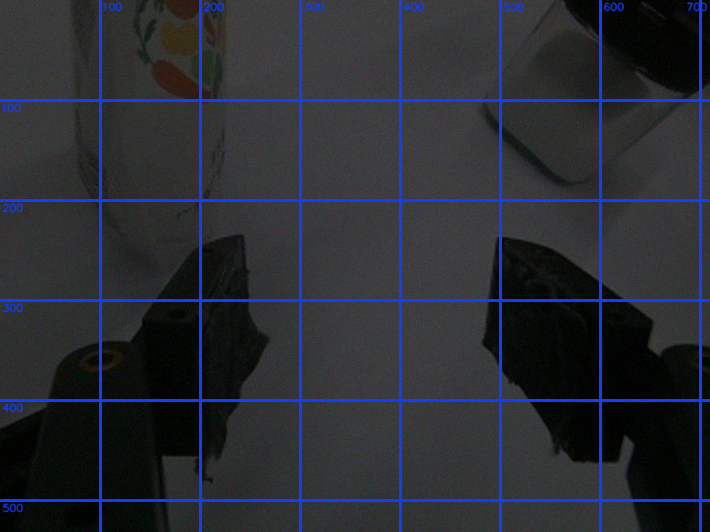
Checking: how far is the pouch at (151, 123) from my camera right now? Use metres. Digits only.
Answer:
0.117
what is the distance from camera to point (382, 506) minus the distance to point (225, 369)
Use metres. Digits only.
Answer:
0.063
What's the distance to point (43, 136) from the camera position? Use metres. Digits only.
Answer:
0.167
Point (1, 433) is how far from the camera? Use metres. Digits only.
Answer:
0.061
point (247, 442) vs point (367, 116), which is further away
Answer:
point (367, 116)
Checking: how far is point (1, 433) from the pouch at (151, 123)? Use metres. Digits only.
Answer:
0.081
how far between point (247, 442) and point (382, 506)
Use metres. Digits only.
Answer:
0.045
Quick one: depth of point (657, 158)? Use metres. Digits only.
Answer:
0.308
